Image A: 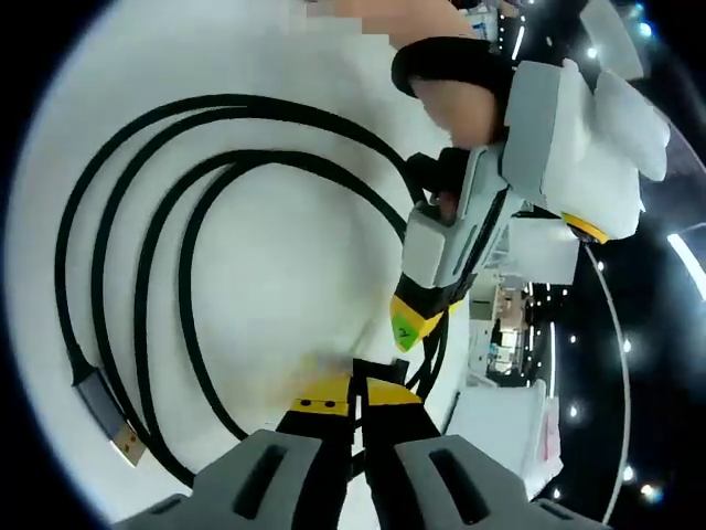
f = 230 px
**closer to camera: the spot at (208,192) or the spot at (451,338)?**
The spot at (208,192).

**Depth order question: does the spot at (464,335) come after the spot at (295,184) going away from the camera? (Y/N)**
Y.

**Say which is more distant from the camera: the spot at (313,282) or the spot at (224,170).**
The spot at (313,282).

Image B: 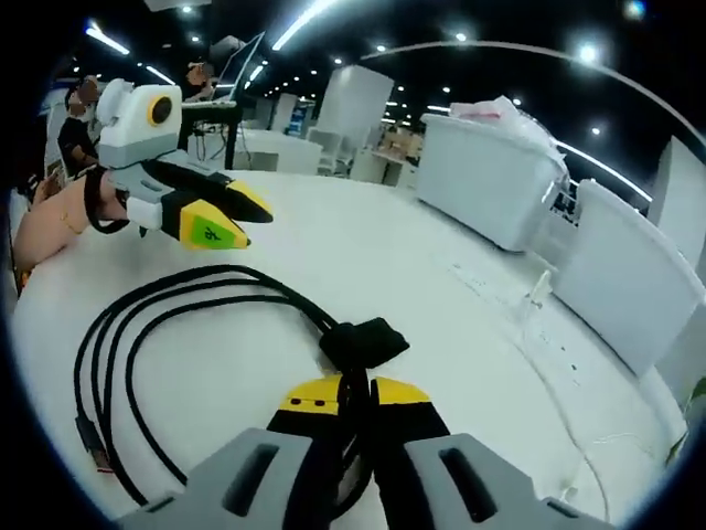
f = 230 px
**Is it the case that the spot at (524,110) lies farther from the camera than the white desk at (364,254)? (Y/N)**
Y.

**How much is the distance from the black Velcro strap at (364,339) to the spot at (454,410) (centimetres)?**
7.8 centimeters.

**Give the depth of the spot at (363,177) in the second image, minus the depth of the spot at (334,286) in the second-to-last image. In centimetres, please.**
364.8 centimeters.

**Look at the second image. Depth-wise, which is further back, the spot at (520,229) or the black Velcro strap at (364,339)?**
The spot at (520,229).

